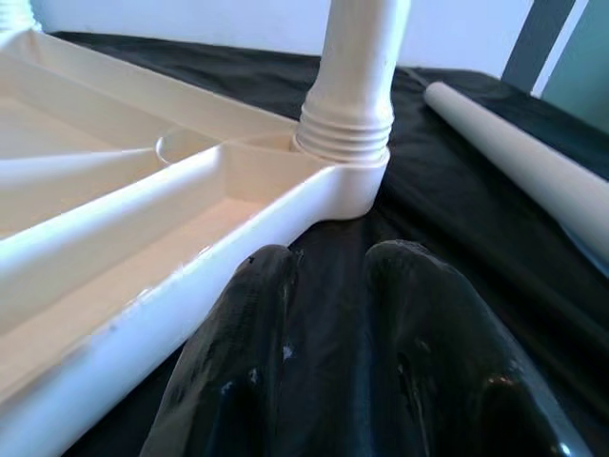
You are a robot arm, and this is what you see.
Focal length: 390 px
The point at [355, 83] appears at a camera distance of 0.187m.
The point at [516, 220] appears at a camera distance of 0.238m.
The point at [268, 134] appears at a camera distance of 0.222m.
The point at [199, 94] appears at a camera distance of 0.241m.
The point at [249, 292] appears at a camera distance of 0.071m.
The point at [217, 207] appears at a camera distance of 0.208m.
